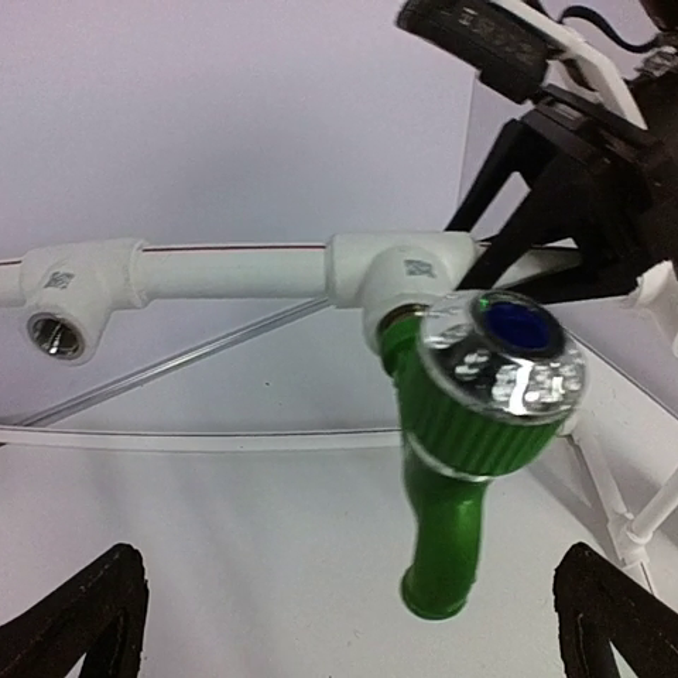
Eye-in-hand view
**Which way should the camera pan to push the white tee fitting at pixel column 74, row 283 out of the frame as quickly as possible: right or left?**
right

**To push the white tee fitting off the farther of the photo's left and right edges, which side of it do I poke, right or left?**
left

